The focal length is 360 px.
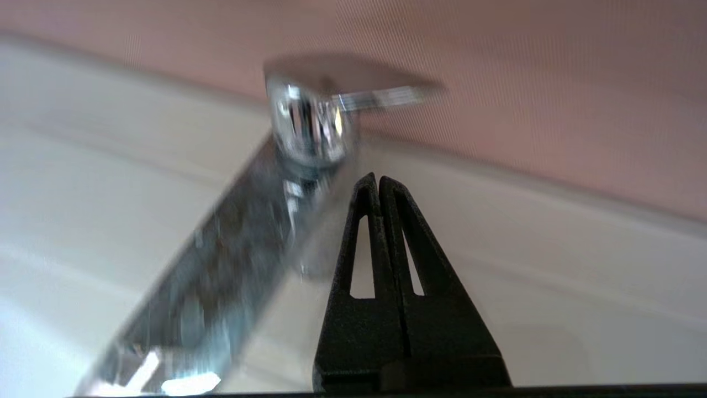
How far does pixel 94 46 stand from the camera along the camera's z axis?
0.833 feet

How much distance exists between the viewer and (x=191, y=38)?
8.82 inches

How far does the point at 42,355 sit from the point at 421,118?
0.354 m

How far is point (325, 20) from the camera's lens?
18.9 centimetres

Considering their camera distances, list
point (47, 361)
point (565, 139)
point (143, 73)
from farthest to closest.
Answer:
point (47, 361) → point (143, 73) → point (565, 139)

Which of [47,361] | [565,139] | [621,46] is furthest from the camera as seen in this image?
[47,361]

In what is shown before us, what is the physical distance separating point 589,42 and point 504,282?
0.161 m

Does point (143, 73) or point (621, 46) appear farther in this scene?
point (143, 73)

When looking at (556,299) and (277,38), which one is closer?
(277,38)

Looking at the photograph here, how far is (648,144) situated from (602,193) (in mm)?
36

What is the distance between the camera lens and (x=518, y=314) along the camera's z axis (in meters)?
0.239

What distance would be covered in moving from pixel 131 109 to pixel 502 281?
1.012ft

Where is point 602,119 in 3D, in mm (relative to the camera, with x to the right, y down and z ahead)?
(126, -42, 179)

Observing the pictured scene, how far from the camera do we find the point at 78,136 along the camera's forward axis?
0.311m

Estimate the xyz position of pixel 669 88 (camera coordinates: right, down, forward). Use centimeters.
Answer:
(14.4, -5.2, 16.0)

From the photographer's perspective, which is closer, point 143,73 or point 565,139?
point 565,139

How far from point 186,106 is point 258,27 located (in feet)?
0.290

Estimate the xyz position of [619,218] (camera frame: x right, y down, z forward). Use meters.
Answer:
(0.152, 0.010, 0.202)

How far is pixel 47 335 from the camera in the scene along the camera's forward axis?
284mm

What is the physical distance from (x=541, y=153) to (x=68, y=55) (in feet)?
1.112

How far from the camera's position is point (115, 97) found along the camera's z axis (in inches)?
10.54

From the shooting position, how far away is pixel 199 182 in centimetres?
29.3

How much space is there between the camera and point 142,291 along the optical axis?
0.236 metres
